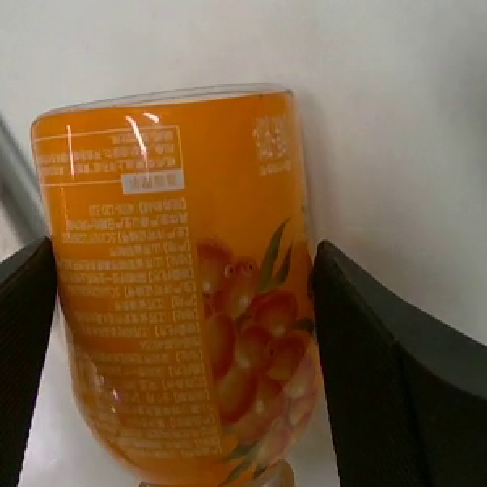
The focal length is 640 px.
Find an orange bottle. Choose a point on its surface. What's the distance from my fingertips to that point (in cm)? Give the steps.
Where the fingertips would meet: at (187, 255), depth ≈ 14.9 cm
Orange bottle: at (172, 191), depth ≈ 12.3 cm
Forward = object depth - fingertip depth = 12.3 - 14.9 = -2.6 cm
Right of the fingertips ≈ -0.2 cm
Down from the fingertips ≈ -1.5 cm
Total distance = √(forward² + right² + down²) = √((-2.6)² + (-0.2)² + (-1.5)²) = 3.0 cm
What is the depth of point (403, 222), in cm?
16.3
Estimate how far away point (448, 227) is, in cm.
15.8
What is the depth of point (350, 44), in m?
0.16
